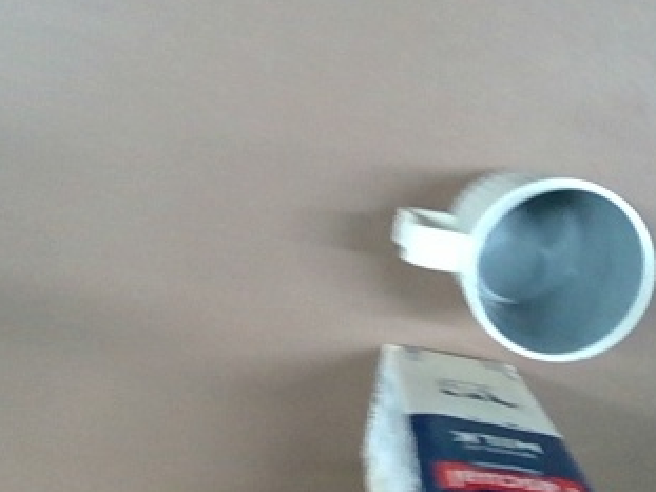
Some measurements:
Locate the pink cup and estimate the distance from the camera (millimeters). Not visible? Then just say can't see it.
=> can't see it
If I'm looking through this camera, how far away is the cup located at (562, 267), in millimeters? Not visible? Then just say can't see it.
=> 445 millimetres
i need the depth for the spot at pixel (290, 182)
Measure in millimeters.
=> 448 millimetres
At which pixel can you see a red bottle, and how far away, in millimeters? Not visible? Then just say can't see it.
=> can't see it
